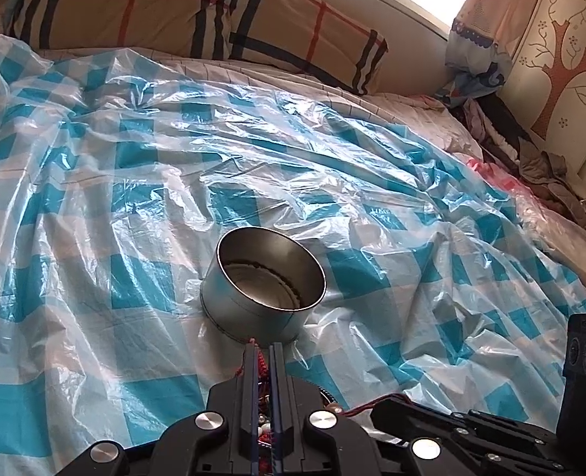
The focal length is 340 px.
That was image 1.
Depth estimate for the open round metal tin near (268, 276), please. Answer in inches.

13 in

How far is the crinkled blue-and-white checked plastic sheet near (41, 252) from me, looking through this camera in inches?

9 in

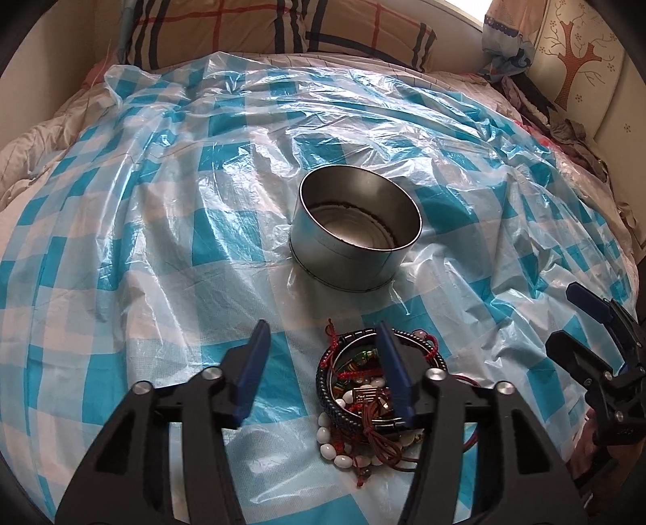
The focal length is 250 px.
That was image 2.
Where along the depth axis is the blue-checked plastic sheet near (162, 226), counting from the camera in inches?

7 in

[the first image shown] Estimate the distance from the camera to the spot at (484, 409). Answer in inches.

11 in

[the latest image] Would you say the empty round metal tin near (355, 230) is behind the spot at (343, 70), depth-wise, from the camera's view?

nope

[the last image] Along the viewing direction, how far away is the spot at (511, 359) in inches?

6 in

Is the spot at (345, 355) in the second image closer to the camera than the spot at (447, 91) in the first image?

yep

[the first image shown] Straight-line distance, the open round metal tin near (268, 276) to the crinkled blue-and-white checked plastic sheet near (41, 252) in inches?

8 in

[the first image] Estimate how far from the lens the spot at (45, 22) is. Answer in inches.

22 in

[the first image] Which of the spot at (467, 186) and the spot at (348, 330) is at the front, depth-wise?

the spot at (348, 330)

